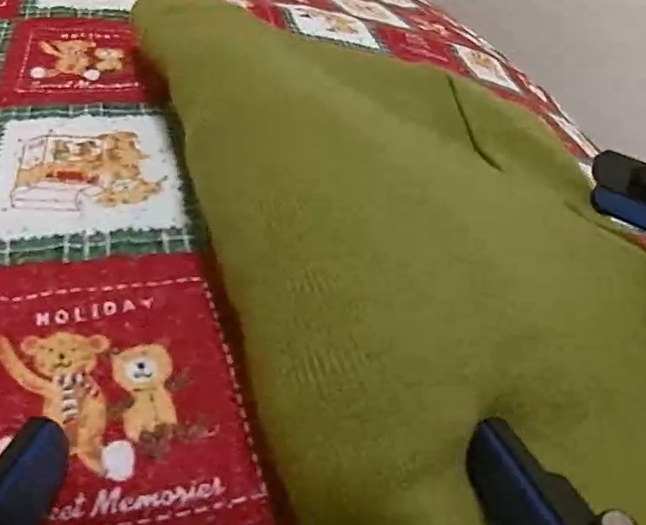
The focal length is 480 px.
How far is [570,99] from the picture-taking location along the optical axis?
1.338 metres

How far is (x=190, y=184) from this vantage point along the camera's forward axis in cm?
17.7

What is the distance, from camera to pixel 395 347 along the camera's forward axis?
0.380ft

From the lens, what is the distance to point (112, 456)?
0.105 m

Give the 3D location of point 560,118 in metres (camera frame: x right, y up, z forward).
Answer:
(0.272, 0.162, 0.474)

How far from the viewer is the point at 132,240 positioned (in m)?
0.152

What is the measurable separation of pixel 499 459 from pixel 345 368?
1.70 inches

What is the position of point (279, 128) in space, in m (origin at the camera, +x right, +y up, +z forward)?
(-0.014, 0.044, 0.153)

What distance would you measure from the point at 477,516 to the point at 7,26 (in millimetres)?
320

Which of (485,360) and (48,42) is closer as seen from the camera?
(485,360)

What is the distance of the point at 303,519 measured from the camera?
0.102 metres

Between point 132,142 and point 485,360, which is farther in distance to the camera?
point 132,142

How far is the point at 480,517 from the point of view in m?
0.096

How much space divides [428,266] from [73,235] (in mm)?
113

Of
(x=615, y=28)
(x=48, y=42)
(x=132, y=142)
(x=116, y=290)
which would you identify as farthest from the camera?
(x=615, y=28)

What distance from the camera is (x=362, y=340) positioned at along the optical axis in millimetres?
116

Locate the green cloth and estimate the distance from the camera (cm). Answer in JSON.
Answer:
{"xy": [418, 317], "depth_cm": 12.2}

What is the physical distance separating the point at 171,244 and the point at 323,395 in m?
0.080
